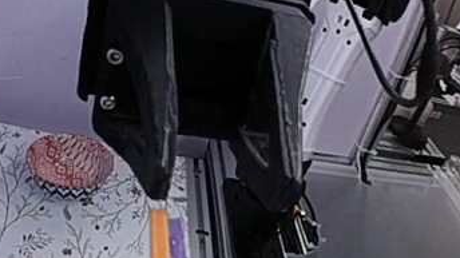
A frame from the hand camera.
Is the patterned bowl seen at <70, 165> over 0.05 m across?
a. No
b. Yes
b.

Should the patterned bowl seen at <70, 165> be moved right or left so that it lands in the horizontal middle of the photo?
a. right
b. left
a.

